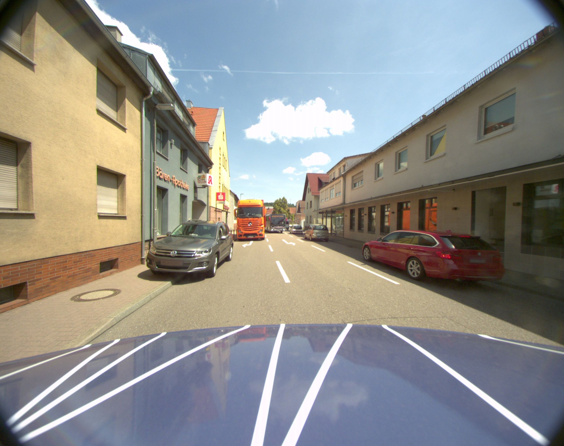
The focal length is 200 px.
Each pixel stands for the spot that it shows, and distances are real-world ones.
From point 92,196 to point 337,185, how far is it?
71.7 feet

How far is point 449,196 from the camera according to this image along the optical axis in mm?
8783

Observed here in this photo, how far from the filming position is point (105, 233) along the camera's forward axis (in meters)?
5.31

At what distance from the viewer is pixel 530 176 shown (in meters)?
5.94

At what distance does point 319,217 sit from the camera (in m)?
36.3

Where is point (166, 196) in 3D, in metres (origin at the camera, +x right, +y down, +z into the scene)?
(-5.21, -1.28, 8.83)

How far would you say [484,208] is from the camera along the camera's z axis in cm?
777

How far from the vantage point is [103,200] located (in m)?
5.58

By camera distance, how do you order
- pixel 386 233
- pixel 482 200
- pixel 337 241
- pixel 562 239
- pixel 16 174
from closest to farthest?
pixel 16 174 → pixel 562 239 → pixel 482 200 → pixel 386 233 → pixel 337 241

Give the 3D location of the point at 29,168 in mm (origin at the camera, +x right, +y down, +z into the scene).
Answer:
(-4557, -1023, 3560)

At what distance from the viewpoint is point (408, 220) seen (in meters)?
12.7

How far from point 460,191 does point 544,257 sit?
3.43 meters

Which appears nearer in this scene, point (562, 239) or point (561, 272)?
point (561, 272)

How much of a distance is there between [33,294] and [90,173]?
2.81 metres

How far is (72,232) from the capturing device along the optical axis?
4387 millimetres

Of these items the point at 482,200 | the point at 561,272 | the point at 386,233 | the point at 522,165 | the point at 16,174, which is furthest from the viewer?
the point at 386,233

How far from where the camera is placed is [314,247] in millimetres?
14147

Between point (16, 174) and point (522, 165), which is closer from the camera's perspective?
point (16, 174)

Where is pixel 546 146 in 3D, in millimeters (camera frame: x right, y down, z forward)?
(7585, -2261, 5698)

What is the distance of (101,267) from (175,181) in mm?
5598

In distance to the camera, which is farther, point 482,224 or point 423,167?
point 423,167

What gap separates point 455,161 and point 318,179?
31.1 metres

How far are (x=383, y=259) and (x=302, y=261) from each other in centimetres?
306
